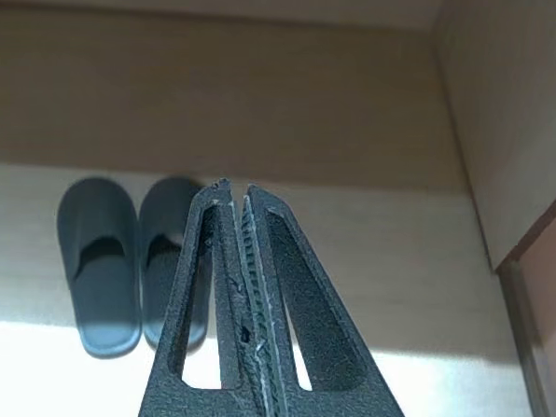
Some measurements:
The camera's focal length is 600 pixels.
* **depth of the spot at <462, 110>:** 101.4 cm
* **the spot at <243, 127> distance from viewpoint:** 97.7 cm
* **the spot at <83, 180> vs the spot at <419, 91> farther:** The spot at <419, 91>
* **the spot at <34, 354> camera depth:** 71.1 cm
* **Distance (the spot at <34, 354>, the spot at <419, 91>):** 75.5 cm
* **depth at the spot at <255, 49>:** 108.8 cm
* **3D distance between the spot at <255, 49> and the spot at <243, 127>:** 19.0 cm
